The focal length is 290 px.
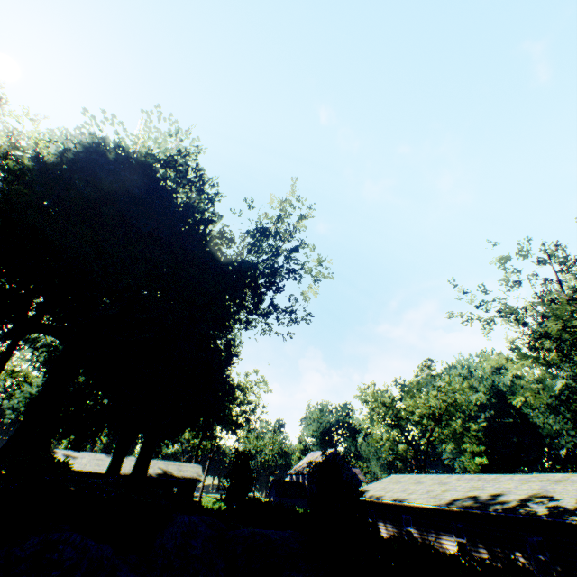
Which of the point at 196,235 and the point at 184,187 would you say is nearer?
the point at 184,187

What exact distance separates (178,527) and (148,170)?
22684 millimetres

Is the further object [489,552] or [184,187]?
[184,187]

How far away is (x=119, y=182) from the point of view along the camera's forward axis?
76.0 feet

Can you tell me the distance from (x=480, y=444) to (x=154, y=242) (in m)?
73.8

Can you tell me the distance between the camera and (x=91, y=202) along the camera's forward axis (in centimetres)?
2059

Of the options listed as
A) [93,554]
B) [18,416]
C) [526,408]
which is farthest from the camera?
[526,408]

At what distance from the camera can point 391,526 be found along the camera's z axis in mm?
24156

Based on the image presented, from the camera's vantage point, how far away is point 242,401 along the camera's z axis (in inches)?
2345

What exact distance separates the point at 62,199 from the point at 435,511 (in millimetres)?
34619

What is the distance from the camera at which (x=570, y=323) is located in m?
23.4

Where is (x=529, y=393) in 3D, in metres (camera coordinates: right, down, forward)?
(24.01, 10.46, 28.72)

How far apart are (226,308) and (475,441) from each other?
222ft

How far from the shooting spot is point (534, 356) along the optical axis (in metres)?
28.4

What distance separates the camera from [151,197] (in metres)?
22.3

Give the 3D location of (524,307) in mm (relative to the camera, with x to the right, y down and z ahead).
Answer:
(22205, 1826, 27172)

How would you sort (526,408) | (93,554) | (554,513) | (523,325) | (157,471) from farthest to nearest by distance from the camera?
(526,408)
(157,471)
(523,325)
(554,513)
(93,554)

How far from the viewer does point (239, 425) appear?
59.7m

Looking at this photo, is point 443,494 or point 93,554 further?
point 443,494

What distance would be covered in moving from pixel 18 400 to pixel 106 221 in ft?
94.4

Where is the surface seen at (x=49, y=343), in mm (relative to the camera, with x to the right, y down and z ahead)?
(-25409, 5790, 30625)

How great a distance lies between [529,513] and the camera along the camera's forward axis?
1455 cm

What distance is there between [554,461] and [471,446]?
1011 inches
